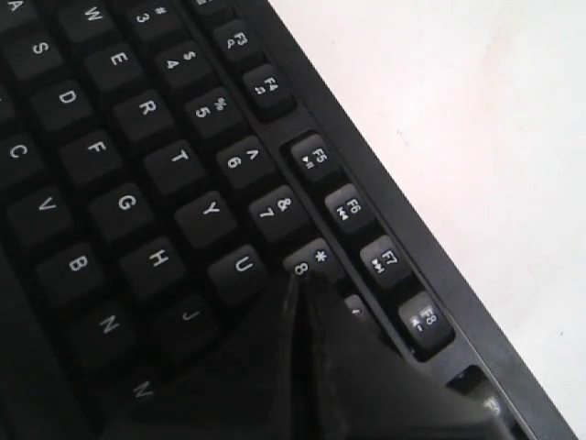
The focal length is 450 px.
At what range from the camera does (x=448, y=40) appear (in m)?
0.194

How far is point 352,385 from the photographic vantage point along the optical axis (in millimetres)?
64

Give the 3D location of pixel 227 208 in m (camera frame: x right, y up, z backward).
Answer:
(-0.019, -0.002, -0.132)

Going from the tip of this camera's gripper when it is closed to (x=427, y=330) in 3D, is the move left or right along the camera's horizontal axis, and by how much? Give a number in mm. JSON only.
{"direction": "right", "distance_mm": 36}

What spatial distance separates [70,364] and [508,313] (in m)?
0.140

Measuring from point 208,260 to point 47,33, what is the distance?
0.088m

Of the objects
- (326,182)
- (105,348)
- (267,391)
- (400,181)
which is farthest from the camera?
(400,181)

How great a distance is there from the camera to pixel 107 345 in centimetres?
11.8

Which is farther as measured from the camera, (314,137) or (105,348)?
(314,137)

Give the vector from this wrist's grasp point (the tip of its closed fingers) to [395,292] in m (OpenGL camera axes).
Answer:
(0.028, 0.007, -0.011)

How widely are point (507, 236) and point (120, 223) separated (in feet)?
0.443

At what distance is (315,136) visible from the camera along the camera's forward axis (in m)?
0.142

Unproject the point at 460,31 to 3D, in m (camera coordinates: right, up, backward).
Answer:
(0.072, 0.073, -0.196)

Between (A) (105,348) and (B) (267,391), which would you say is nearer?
(B) (267,391)

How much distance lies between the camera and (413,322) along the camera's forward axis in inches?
5.03

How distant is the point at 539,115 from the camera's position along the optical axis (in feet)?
0.617

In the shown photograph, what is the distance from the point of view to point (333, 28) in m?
0.187

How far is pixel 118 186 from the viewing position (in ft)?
0.433

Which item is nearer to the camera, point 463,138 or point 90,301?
point 90,301

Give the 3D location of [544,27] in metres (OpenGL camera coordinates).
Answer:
(0.112, 0.077, -0.203)

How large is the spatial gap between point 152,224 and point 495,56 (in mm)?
158

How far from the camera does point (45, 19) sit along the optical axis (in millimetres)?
144

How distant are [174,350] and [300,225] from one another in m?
0.048

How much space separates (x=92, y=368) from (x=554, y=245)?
0.527 feet

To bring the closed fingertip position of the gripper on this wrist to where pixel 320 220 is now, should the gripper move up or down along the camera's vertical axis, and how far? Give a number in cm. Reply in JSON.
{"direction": "up", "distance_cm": 2.8}

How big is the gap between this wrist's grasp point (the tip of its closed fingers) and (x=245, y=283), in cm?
1.9

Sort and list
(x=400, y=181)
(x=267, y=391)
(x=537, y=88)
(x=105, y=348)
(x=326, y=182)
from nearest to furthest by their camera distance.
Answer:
(x=267, y=391) < (x=105, y=348) < (x=326, y=182) < (x=400, y=181) < (x=537, y=88)
